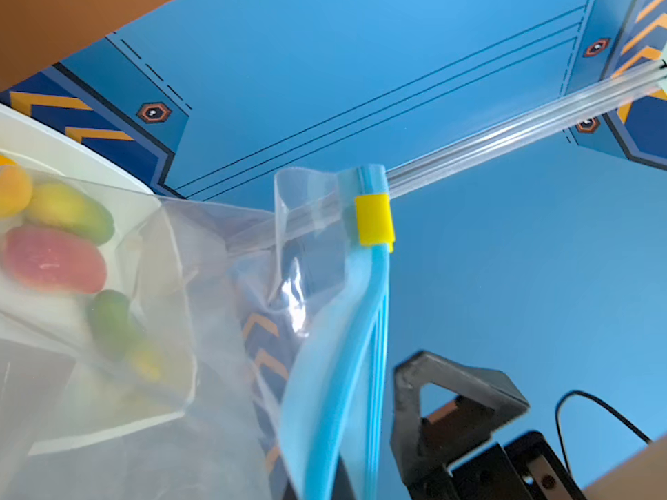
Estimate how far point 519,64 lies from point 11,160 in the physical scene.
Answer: 74.0 centimeters
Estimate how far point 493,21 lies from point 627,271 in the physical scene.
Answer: 49.5 centimeters
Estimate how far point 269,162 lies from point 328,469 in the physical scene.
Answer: 78.1 centimeters
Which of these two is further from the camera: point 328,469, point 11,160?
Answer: Point 11,160
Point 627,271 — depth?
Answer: 84.9 centimeters
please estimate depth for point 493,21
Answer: 65.4 centimeters
